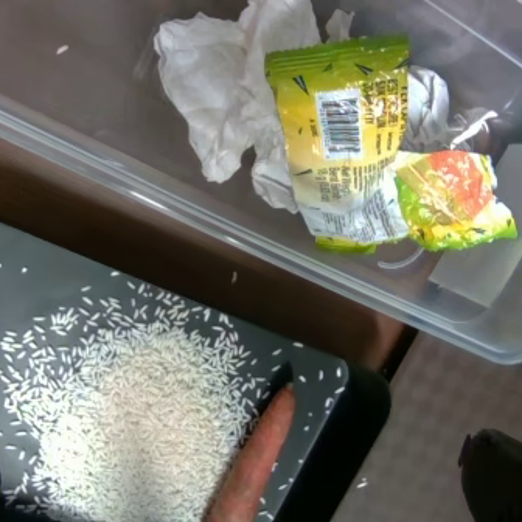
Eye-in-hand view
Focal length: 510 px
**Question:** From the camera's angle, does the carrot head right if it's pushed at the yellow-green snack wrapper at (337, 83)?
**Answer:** Yes.

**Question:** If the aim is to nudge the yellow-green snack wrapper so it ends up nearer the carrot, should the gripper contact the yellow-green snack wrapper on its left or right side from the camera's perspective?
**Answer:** Right.

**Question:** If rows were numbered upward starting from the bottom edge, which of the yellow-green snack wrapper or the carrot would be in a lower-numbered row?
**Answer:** The carrot.

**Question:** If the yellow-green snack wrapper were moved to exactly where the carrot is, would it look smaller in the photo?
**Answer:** Yes.

